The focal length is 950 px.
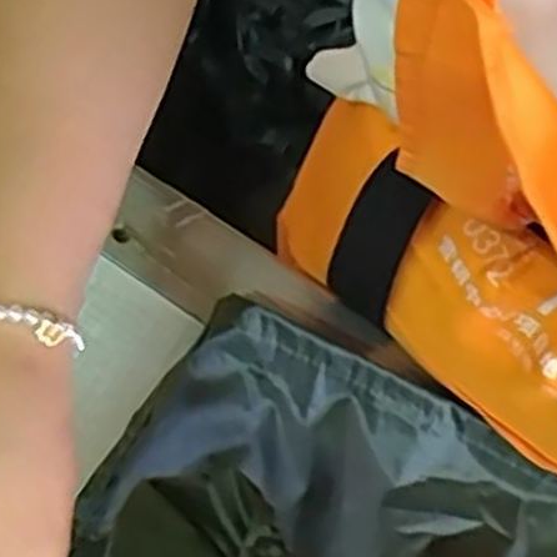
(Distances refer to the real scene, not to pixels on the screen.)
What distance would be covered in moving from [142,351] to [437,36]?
0.275 meters

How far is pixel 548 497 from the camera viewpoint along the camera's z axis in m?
0.451

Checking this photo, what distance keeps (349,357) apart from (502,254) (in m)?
0.092

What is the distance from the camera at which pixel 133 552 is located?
1.058ft

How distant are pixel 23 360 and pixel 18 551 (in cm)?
5.2

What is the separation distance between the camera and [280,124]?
1.168 metres

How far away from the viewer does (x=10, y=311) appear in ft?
0.922

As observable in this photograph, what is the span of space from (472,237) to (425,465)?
0.121 metres

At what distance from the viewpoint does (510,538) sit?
445 mm

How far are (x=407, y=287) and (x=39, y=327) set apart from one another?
0.180 m

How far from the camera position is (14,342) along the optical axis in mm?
281

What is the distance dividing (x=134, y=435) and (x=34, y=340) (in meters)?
0.155

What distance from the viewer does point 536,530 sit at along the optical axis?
0.448 meters

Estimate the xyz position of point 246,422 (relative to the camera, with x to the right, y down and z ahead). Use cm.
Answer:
(-1.5, 6.3, 43.0)

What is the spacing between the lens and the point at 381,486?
0.441 m

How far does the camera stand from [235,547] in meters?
0.328

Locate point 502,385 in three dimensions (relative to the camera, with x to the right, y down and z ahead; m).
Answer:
(0.091, 0.043, 0.404)

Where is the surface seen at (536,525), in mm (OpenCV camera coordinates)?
(114, 109, 449)
